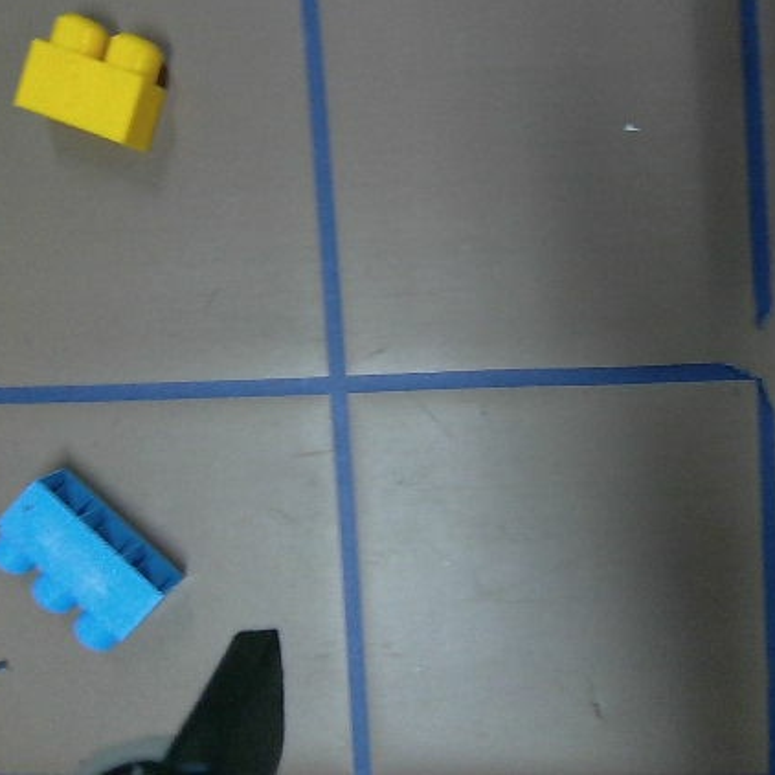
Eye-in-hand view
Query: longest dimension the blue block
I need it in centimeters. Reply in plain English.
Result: That's around 9.5 centimeters.
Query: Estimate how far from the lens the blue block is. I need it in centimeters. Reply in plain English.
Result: Somewhere near 46.7 centimeters.
